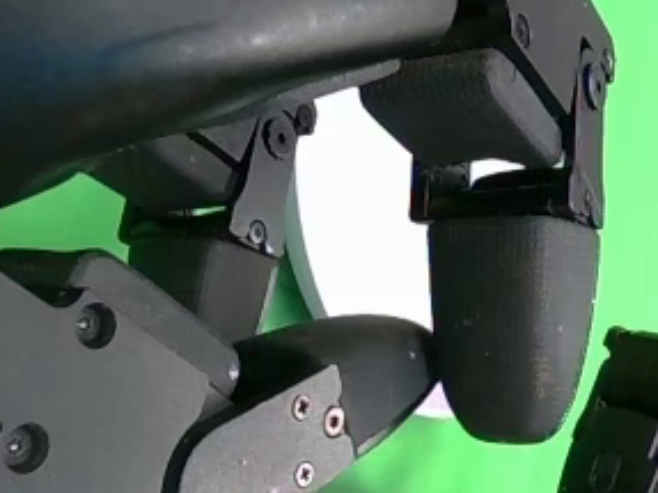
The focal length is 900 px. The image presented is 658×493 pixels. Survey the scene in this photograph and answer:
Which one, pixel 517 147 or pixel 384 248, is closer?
pixel 517 147

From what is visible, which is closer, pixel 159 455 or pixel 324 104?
pixel 159 455

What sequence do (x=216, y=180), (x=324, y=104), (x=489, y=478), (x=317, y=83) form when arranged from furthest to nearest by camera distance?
1. (x=489, y=478)
2. (x=324, y=104)
3. (x=216, y=180)
4. (x=317, y=83)

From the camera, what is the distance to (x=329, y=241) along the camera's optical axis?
1.107 ft

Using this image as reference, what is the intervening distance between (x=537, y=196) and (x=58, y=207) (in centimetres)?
16.7

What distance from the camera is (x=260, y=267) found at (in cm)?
14.6

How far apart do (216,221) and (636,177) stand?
1.691 ft

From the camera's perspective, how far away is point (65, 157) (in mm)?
71

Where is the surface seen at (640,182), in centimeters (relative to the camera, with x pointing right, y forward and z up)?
(21.9, 61.0, 4.6)

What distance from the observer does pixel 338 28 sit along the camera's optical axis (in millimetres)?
77

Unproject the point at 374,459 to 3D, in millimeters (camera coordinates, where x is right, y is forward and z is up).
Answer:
(19, 367, -87)

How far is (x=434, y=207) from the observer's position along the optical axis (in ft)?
0.450

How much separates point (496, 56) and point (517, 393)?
0.158 ft

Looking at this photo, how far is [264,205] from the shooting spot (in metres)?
0.146

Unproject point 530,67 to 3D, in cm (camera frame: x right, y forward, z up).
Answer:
(2.7, 11.9, 2.4)

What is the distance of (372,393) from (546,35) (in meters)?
0.055

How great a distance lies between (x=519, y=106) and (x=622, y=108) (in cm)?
49.9

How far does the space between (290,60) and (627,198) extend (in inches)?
21.82

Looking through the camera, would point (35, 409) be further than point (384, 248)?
No

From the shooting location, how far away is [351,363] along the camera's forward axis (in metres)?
0.121

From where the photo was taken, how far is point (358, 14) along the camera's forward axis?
0.258 feet

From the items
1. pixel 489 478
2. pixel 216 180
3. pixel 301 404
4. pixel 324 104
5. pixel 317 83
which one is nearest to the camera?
pixel 317 83

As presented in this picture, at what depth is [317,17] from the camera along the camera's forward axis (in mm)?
75
